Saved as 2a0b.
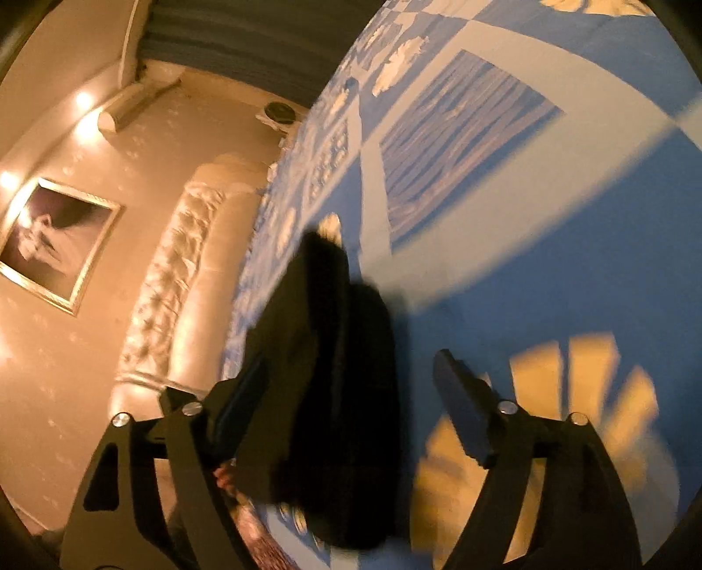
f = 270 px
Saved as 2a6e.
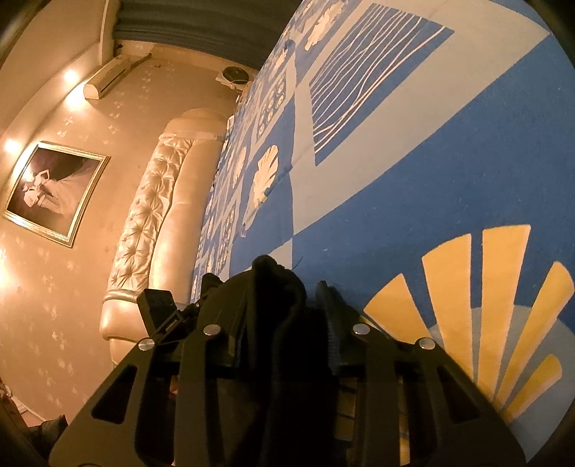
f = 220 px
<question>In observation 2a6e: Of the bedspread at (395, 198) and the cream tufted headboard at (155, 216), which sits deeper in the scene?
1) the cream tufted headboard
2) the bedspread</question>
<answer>1</answer>
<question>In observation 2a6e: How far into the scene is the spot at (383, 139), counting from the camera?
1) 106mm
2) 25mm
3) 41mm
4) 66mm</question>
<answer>1</answer>
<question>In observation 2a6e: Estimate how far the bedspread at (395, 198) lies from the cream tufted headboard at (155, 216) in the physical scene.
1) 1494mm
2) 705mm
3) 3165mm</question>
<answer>1</answer>
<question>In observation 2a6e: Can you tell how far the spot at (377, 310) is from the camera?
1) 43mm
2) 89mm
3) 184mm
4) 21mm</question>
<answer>2</answer>
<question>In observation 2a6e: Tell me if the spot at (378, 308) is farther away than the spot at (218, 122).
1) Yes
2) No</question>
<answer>2</answer>
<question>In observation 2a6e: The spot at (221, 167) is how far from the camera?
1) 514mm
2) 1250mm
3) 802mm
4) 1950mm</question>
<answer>2</answer>
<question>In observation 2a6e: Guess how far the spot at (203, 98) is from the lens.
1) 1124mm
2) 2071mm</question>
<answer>2</answer>
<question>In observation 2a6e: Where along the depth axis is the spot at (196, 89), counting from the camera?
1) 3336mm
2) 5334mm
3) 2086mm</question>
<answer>3</answer>
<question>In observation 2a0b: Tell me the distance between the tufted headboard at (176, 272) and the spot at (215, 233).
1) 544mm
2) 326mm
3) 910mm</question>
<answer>2</answer>
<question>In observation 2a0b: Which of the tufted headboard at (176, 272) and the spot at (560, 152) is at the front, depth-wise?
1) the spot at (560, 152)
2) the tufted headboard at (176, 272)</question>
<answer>1</answer>
